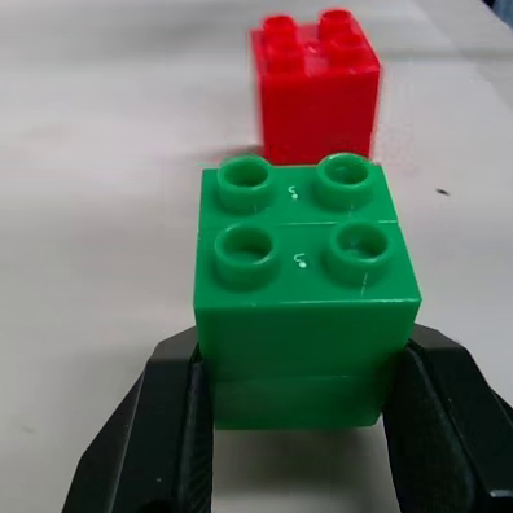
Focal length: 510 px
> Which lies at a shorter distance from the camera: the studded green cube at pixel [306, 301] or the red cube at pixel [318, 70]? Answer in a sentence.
The nearer to the camera, of the studded green cube at pixel [306, 301] and the red cube at pixel [318, 70], is the studded green cube.
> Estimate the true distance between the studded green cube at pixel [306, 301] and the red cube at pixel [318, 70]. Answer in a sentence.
A straight line from the studded green cube at pixel [306, 301] to the red cube at pixel [318, 70] would be 8.1 cm long.
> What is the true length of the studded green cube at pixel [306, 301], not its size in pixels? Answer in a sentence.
The longest side of the studded green cube at pixel [306, 301] is approximately 4.9 cm.
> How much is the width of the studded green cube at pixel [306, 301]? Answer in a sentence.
The studded green cube at pixel [306, 301] has a width of 3.3 cm.
